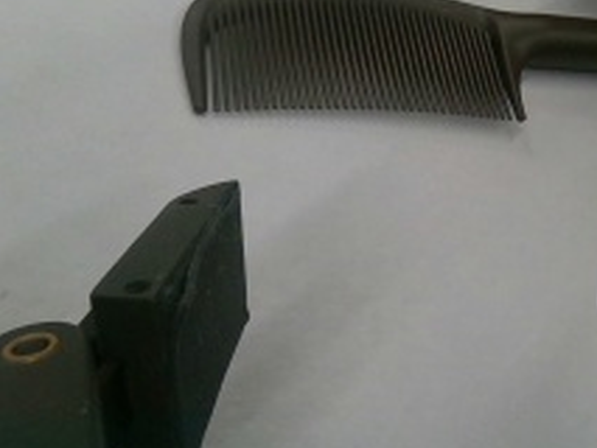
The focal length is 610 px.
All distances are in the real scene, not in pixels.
The direct distance between pixel (135,345) and pixel (531,432) works out to 117 mm.
The depth of pixel (553,298) is 171 mm.
Comparing how far pixel (135,345) and pixel (281,331) are from the camera, the farther is pixel (281,331).
From where the picture was taken, pixel (287,382) is about 141 mm away.
Pixel (466,407) is at a depth of 149 mm.
The distance from the camera to pixel (46,63) comes out to 167 mm.
